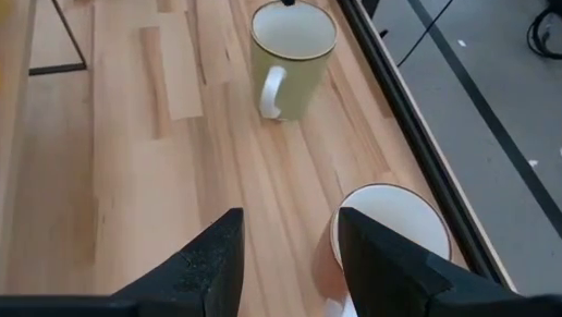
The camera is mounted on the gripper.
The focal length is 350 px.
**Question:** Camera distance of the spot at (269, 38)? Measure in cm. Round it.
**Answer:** That's 37 centimeters.

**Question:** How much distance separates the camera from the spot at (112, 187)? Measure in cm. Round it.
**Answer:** Roughly 39 centimeters.

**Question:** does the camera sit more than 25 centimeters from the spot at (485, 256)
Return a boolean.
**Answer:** true

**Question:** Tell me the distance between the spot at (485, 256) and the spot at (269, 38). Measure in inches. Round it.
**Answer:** Straight line: 13 inches.

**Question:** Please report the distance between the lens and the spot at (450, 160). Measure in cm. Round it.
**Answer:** The depth is 150 centimeters.

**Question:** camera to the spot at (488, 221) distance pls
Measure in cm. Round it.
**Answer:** 137 centimeters from the camera.

